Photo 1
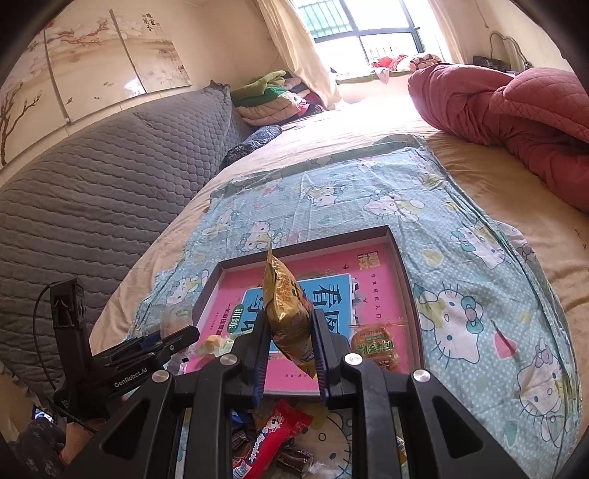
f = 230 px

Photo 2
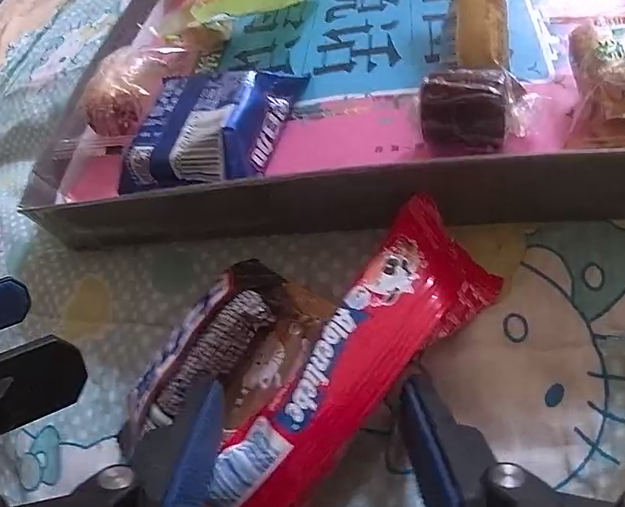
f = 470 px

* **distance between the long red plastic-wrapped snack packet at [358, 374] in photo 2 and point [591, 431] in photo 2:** 6.9 cm
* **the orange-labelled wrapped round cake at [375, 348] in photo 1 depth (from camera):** 18.2 cm
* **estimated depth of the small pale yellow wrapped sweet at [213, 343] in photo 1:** 25.7 cm
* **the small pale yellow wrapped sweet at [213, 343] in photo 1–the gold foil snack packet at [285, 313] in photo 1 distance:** 19.6 cm
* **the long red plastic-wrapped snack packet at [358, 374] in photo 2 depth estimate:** 11.2 cm
